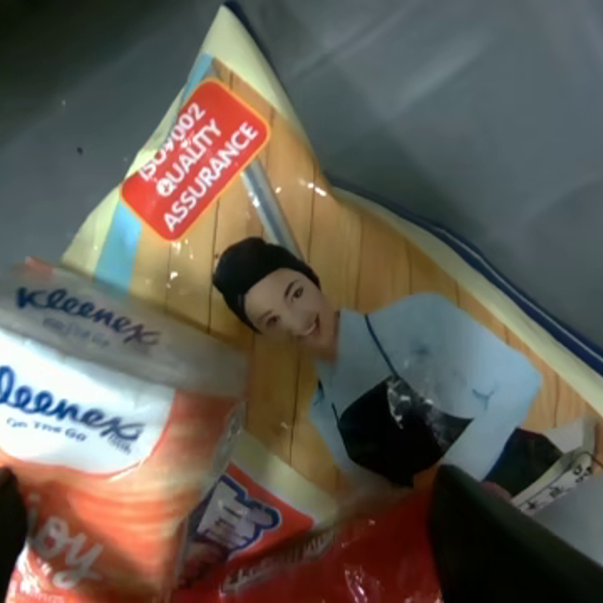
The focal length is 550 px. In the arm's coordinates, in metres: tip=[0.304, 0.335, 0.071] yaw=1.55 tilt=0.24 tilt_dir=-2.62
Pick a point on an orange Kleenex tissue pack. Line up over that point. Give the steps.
Orange Kleenex tissue pack: pixel (67, 417)
Where the gripper would land: (222, 495)
Gap right in the picture ≈ -0.023 m
Gap up in the picture ≈ 0.018 m
Picture right, in the arm's axes = (cos(yaw), sin(yaw)) = (cos(1.55), sin(1.55)) = (0.021, 1.000)
Picture up, in the arm's axes = (-sin(yaw), cos(yaw)) = (-1.000, 0.021)
Move = gap right × picture right + gap up × picture up = -0.023 × (0.021, 1.000) + 0.018 × (-1.000, 0.021) = (-0.018, -0.023) m
New position = tip + move = (0.304, 0.335) + (-0.018, -0.023) = (0.286, 0.312) m
Distance to move = √((-0.018)² + (-0.023)²) = 0.029 m
Already lined up (within 0.02 m)? 0.029 ≥ 0.02, so no
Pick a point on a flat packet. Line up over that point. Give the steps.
Flat packet: pixel (394, 335)
Where the gripper would land: (222, 495)
Gap right in the picture ≈ 0.030 m
Gap up in the picture ≈ 0.025 m
Picture right, in the arm's axes = (cos(yaw), sin(yaw)) = (cos(1.55), sin(1.55)) = (0.021, 1.000)
Picture up, in the arm's axes = (-sin(yaw), cos(yaw)) = (-1.000, 0.021)
Move = gap right × picture right + gap up × picture up = 0.030 × (0.021, 1.000) + 0.025 × (-1.000, 0.021) = (-0.024, 0.031) m
New position = tip + move = (0.304, 0.335) + (-0.024, 0.031) = (0.280, 0.366) m
Distance to move = √((-0.024)² + 0.031²) = 0.039 m
Already lined up (within 0.02 m)? 0.039 ≥ 0.02, so no
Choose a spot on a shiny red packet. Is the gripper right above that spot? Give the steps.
Shiny red packet: pixel (342, 561)
Where the gripper would land: (222, 495)
Gap right in the picture ≈ 0.022 m
Gap up in the picture ≈ -0.020 m
Picture right, in the arm's axes = (cos(yaw), sin(yaw)) = (cos(1.55), sin(1.55)) = (0.021, 1.000)
Picture up, in the arm's axes = (-sin(yaw), cos(yaw)) = (-1.000, 0.021)
Move = gap right × picture right + gap up × picture up = 0.022 × (0.021, 1.000) + (-0.020) × (-1.000, 0.021) = (0.020, 0.022) m
New position = tip + move = (0.304, 0.335) + (0.020, 0.022) = (0.324, 0.357) m
Distance to move = √(0.020² + 0.022²) = 0.030 m
Lined up (within 0.02 m)? 0.030 ≥ 0.02, so no
